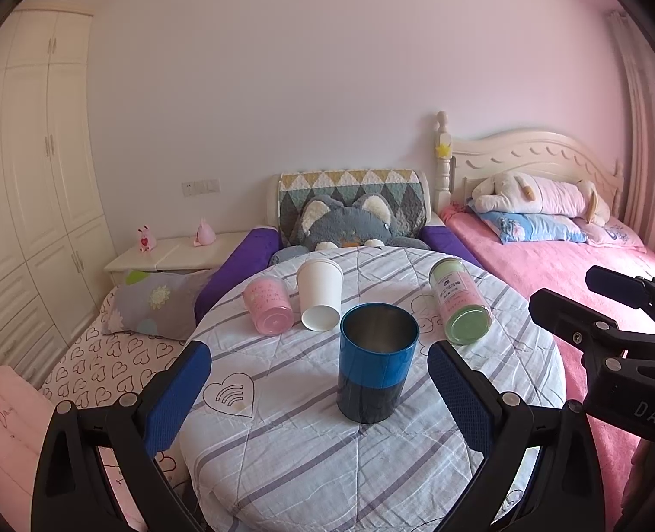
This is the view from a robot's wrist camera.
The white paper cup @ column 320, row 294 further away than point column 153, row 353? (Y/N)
N
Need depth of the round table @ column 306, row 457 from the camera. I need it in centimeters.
19.6 cm
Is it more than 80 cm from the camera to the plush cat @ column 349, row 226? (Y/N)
Y
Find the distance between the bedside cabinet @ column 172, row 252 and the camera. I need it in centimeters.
127.7 cm
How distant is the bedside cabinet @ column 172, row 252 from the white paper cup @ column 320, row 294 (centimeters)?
124.6 cm
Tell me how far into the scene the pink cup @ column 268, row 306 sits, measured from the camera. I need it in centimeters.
33.5 cm
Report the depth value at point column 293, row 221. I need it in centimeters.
115.8 cm
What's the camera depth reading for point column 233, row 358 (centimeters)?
31.4 cm
